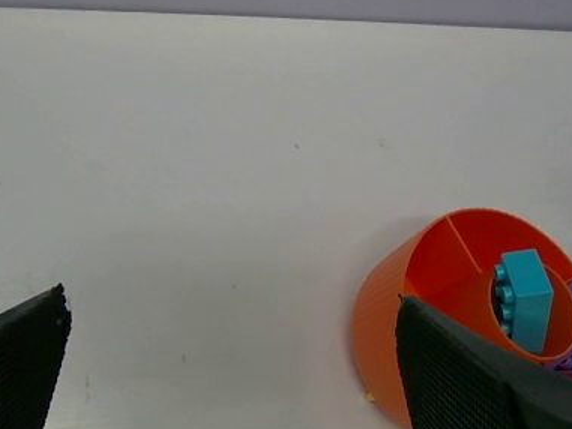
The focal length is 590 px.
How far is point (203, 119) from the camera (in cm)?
48.4
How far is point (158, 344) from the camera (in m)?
0.396
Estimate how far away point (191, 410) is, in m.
0.383
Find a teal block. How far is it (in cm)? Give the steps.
Position in the image: (521, 284)
Opposite edges: (495, 303), (551, 300)
Size in the image = √((551 − 495)² + (303 − 300)²) = 56 px
Physical size ≈ 2.9 cm
Distance from the camera = focal length × physical size ÷ size in the image = 590 × 2.9 ÷ 56 = 30.6 cm
